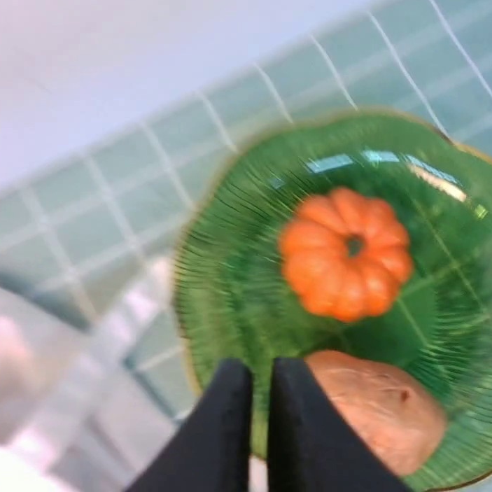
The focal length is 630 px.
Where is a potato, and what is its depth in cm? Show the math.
Location: (381, 409)
Endpoints: (335, 350), (429, 455)
Apparent span = √((429 - 335)² + (455 - 350)²) = 141 px
Real span ≈ 7.9 cm
Distance from the camera = focal length × real span / apparent span = 630 × 7.9 / 141 = 35.3 cm
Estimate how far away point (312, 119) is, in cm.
47.7
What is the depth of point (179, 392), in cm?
41.7
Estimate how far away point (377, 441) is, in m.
0.36
